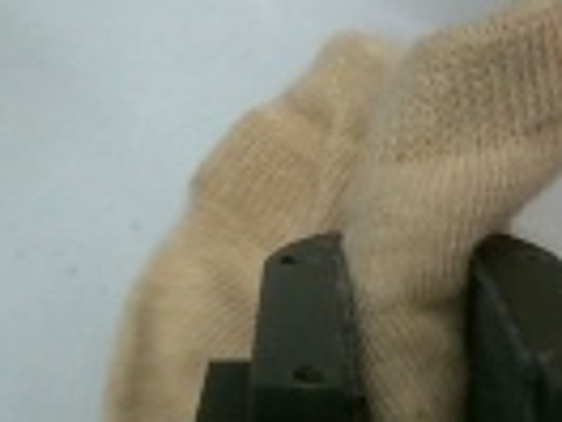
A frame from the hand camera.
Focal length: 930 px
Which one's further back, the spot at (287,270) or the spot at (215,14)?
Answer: the spot at (215,14)
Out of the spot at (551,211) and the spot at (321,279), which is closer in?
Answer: the spot at (321,279)
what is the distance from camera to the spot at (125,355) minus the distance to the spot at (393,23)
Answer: approximately -0.03 m
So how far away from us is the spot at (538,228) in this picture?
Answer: approximately 0.12 m
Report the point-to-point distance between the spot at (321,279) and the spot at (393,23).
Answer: approximately 0.07 m
